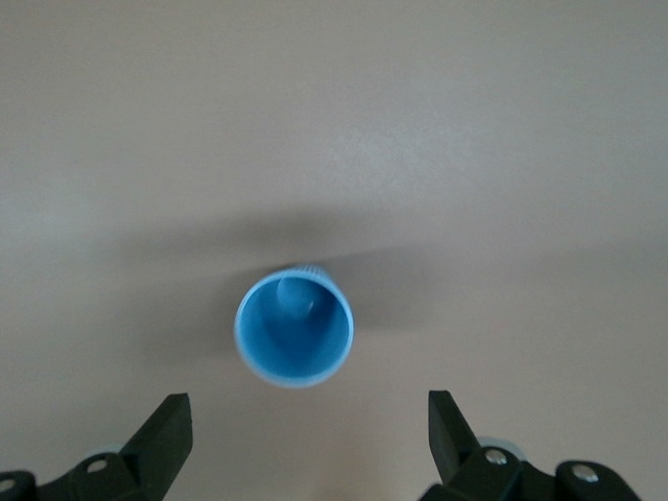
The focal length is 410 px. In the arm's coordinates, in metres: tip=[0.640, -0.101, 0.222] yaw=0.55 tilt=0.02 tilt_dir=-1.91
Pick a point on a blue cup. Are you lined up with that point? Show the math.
Blue cup: at (293, 324)
Where the gripper would land: (326, 285)
Error right in the picture ≈ -0.030 m
Error up in the picture ≈ -0.036 m
Picture right, in the arm's axes = (cos(yaw), sin(yaw)) = (cos(0.55), sin(0.55)) = (0.853, 0.523)
Picture up, in the arm's axes = (-sin(yaw), cos(yaw)) = (-0.523, 0.853)
Move = error right × picture right + error up × picture up = -0.030 × (0.853, 0.523) + (-0.036) × (-0.523, 0.853) = (-0.007, -0.046) m
Target = tip + move = (0.640, -0.101) + (-0.007, -0.046) = (0.633, -0.147) m
Length of the move = √((-0.007)² + (-0.046)²) = 0.047 m
Lined up (within 0.02 m)? 0.047 ≥ 0.02, so no
